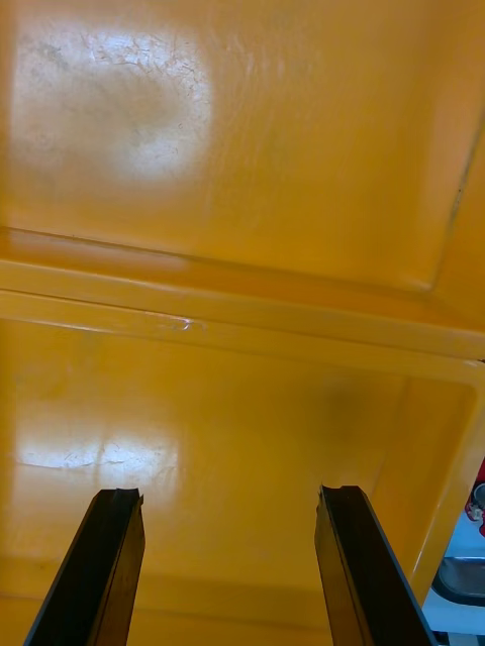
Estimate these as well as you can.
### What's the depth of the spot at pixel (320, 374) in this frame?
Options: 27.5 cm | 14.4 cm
27.5 cm

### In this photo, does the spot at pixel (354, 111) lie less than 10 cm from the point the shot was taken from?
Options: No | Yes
No

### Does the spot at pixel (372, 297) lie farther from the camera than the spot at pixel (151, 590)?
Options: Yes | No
No

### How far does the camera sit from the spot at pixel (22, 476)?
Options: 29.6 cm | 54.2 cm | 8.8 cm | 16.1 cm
29.6 cm

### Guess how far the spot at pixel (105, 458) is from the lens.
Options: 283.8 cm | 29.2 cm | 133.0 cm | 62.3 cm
29.2 cm

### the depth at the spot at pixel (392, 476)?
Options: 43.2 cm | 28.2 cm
28.2 cm

